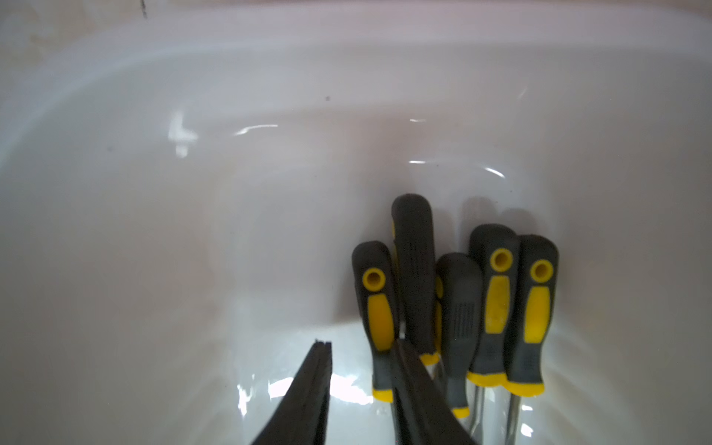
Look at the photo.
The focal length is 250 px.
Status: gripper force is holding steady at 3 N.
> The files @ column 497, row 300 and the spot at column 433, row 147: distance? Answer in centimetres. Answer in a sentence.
The real-world distance between the files @ column 497, row 300 and the spot at column 433, row 147 is approximately 6.2 cm.
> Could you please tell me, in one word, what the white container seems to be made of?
Plastic
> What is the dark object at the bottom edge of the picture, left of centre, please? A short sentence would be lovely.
It appears to be part of the gripper's fingers.
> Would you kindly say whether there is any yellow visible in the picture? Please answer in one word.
Yes
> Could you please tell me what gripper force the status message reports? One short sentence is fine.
The reported gripper force is 3 N.
